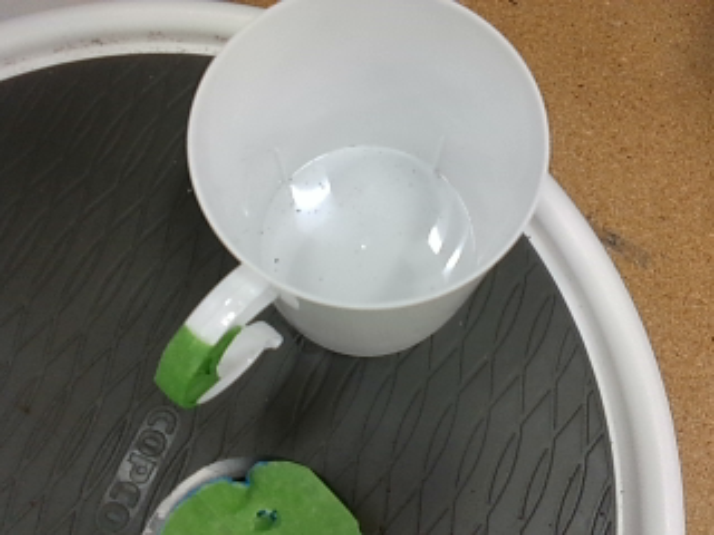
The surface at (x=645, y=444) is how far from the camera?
0.19 meters

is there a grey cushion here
no

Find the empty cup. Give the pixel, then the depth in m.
(x=369, y=212), 0.21 meters

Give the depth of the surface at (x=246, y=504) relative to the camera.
0.16 meters

